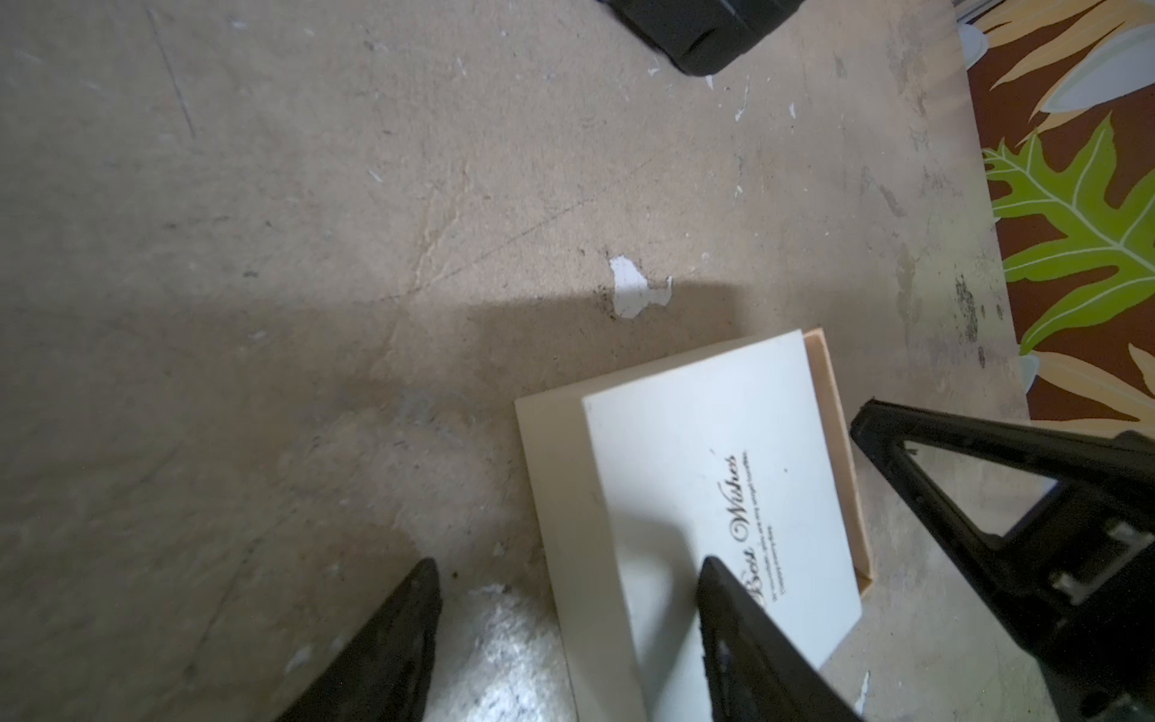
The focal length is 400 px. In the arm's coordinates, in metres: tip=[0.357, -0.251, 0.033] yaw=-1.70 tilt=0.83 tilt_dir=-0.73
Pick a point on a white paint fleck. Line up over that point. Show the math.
White paint fleck: pixel (635, 294)
Spot straight below the gripper: (573, 583)
Error right in the picture ≈ 0.038 m
Error up in the picture ≈ 0.079 m
Picture right, in the arm's axes = (cos(yaw), sin(yaw)) = (cos(-1.70), sin(-1.70)) = (-0.129, -0.992)
Picture up, in the arm's axes = (-sin(yaw), cos(yaw)) = (0.992, -0.129)
Move = error right × picture right + error up × picture up = 0.038 × (-0.129, -0.992) + 0.079 × (0.992, -0.129) = (0.073, -0.048) m
Goal = tip + move = (0.357, -0.251) + (0.073, -0.048) = (0.430, -0.299) m
Distance to move = √(0.073² + (-0.048)²) = 0.087 m
Already lined up (within 0.02 m)? 0.087 ≥ 0.02, so no
